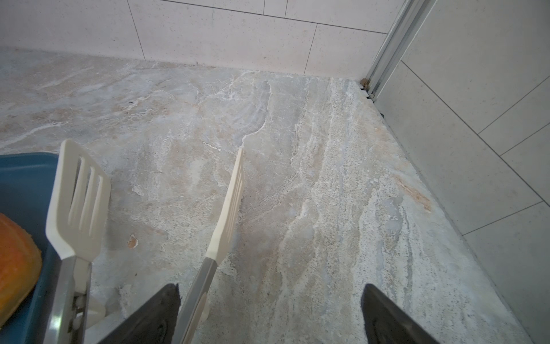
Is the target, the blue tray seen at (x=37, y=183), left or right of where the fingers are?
For the blue tray seen at (x=37, y=183), it's left.
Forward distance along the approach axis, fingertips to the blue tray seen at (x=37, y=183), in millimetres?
Roughly 105 millimetres.
